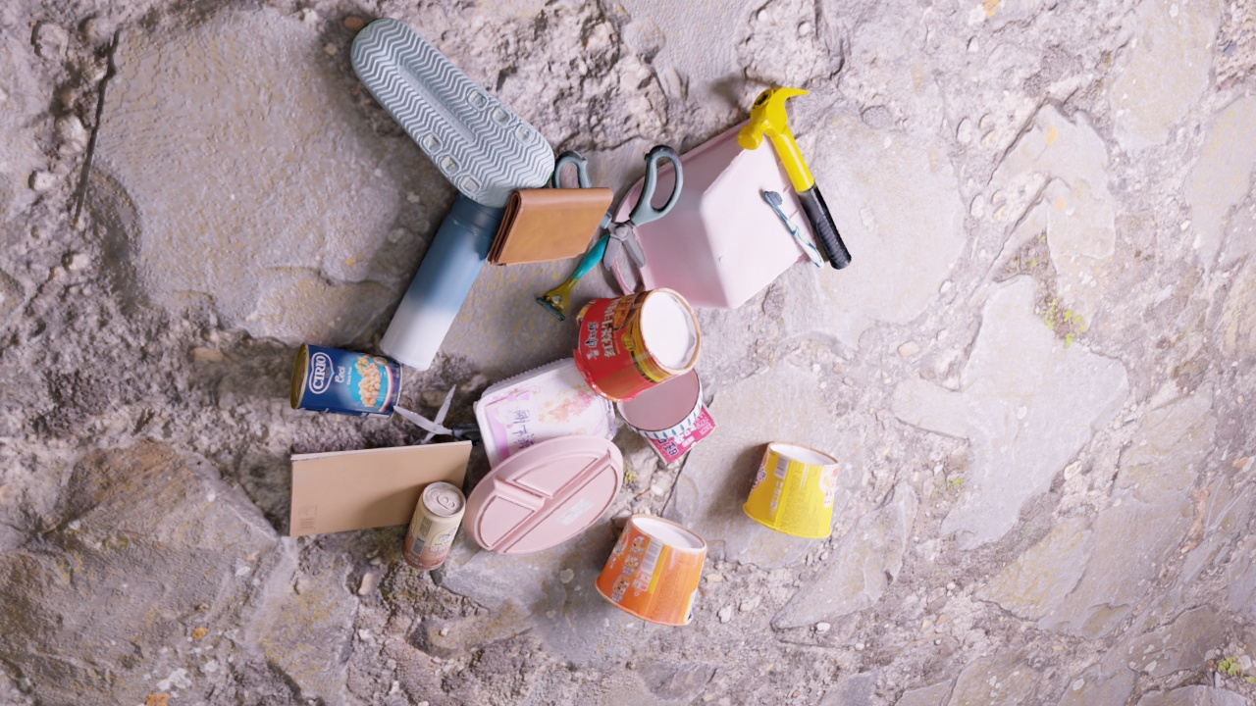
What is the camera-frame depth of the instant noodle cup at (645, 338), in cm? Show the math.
Opposite edges: (573, 350), (699, 350)
Real size parallel to the image plane ≈ 15.7 cm
Apparent size = 699 − 573 = 126 px
Focal length ≈ 900 px
Distance = focal length × real size ÷ apparent size = 900 × 15.7 ÷ 126 = 112.1 cm
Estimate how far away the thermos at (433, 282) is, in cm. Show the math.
Opposite edges: (482, 204), (399, 363)
Real size parallel to the image plane ≈ 20.7 cm
Apparent size = √((482 − 399)² + (363 − 204)²) = 179 px
Distance = focal length × real size ÷ apparent size = 900 × 20.7 ÷ 179 = 104.1 cm
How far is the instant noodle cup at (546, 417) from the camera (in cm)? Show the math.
Opposite edges: (480, 436), (613, 404)
Real size parallel to the image plane ≈ 17.6 cm
Apparent size = √((613 − 480)² + (436 − 404)²) = 137 px
Distance = focal length × real size ÷ apparent size = 900 × 17.6 ÷ 137 = 115.6 cm
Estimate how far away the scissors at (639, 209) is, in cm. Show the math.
Opposite edges: (551, 182), (684, 182)
Real size parallel to the image plane ≈ 15.8 cm
Apparent size = 684 − 551 = 133 px
Distance = focal length × real size ÷ apparent size = 900 × 15.8 ÷ 133 = 106.9 cm
